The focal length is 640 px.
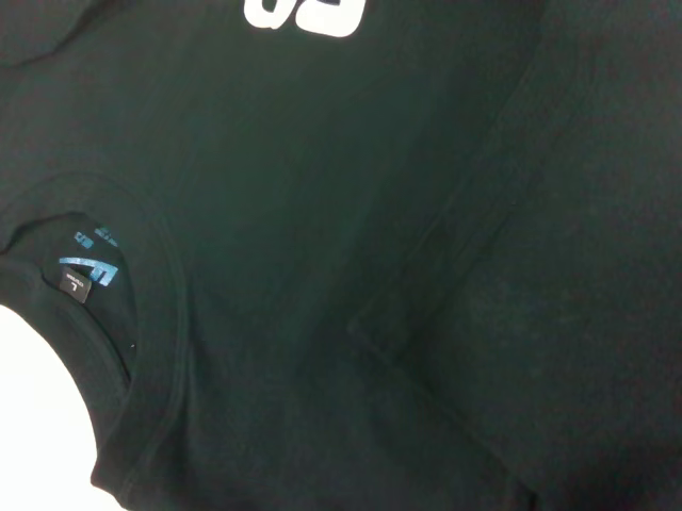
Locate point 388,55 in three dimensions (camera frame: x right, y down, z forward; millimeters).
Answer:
(17, -81, 261)

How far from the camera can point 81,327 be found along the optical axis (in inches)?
12.26

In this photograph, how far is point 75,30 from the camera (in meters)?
0.377

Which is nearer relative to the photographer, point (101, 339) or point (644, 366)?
point (644, 366)

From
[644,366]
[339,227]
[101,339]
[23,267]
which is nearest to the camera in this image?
[644,366]

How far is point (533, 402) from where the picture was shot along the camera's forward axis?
205mm

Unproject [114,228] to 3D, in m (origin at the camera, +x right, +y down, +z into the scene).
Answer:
(-0.113, -0.014, 0.317)

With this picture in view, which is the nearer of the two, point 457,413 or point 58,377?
point 457,413

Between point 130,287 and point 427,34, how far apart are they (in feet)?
0.571

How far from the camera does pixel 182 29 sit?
331 millimetres

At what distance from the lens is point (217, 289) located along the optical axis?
0.277 meters

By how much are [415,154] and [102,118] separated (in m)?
0.188

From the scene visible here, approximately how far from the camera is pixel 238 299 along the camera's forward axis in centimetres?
27.1

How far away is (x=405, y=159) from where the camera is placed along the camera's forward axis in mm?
247

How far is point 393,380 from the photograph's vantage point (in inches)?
9.07

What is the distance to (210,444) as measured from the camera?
26.3cm

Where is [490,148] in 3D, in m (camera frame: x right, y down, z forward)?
(0.051, -0.039, 0.230)

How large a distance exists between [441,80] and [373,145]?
0.116 feet

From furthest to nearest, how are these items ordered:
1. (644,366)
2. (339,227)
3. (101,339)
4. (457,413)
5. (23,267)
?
(23,267) > (101,339) > (339,227) > (457,413) > (644,366)

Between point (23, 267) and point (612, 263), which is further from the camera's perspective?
point (23, 267)

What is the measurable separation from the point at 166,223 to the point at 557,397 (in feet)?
0.620

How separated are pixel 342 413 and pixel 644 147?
0.446 feet

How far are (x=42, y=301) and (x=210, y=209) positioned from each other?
4.32 inches
